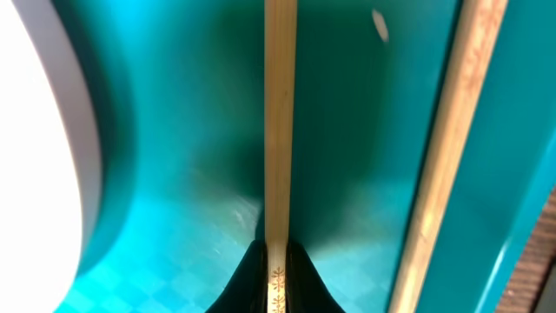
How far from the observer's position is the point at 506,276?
3.56 inches

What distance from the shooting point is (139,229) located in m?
0.10

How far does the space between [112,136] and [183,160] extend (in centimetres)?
2.3

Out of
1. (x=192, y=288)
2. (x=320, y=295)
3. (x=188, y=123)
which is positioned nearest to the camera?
(x=320, y=295)

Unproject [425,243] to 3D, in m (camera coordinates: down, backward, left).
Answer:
(0.026, -0.084, -0.045)

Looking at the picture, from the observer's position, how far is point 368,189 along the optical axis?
0.273 feet

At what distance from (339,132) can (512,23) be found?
0.04 metres

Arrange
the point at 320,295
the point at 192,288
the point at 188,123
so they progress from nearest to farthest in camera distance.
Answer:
1. the point at 320,295
2. the point at 188,123
3. the point at 192,288

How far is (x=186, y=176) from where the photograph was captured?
89mm

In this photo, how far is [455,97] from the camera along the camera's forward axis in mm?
68

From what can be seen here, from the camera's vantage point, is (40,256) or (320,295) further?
(40,256)

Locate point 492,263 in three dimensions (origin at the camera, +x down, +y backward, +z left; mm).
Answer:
(35, -89, -69)

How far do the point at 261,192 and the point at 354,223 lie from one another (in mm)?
31

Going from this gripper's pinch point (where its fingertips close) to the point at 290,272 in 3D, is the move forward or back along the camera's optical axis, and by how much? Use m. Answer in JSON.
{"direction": "back", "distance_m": 0.020}

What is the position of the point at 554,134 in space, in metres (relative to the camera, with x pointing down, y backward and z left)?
(-0.005, -0.072, -0.071)

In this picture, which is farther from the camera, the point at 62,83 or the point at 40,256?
the point at 40,256

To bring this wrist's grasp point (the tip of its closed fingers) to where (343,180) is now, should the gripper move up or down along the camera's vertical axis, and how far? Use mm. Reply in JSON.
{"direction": "up", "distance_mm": 27}

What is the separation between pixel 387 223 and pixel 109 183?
3.59 inches

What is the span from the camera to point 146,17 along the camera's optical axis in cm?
7.2

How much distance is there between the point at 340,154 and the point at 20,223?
99 millimetres

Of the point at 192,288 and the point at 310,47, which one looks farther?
the point at 192,288

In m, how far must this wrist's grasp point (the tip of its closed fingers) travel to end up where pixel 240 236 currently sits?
0.01

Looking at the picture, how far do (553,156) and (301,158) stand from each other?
2.61 inches

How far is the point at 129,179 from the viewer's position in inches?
3.61

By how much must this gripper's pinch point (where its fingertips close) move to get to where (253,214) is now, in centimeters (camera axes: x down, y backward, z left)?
(-1.6, 0.4, 0.7)

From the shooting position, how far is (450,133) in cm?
7.1

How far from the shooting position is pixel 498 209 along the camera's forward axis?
0.08m
